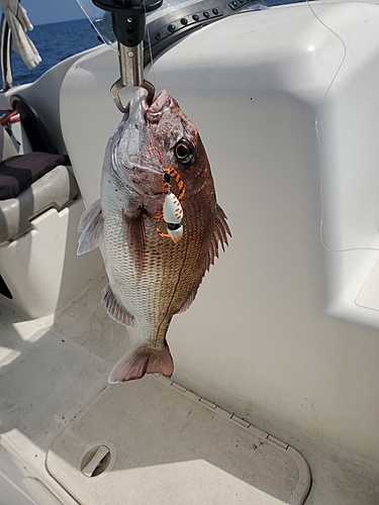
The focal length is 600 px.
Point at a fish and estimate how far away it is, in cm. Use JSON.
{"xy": [154, 227], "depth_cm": 82.3}
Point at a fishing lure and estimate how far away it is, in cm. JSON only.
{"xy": [172, 207], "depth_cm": 73.5}
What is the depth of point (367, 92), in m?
1.072
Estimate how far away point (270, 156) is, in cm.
103.4
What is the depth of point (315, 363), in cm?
122.7
